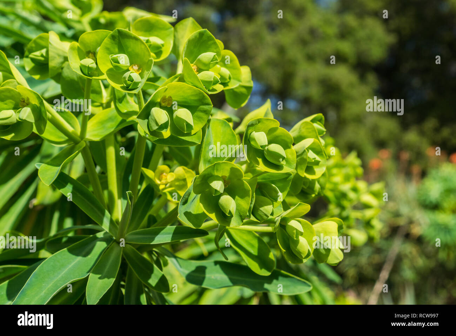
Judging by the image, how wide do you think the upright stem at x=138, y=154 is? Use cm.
0.4 centimeters
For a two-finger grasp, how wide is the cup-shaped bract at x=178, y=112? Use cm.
2.5 centimeters
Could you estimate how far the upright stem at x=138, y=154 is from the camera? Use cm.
19.5 centimeters
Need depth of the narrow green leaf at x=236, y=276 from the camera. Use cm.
21.5 centimeters
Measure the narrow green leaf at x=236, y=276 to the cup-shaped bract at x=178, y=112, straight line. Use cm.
8.4 centimeters
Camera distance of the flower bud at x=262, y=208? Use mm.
171 millimeters
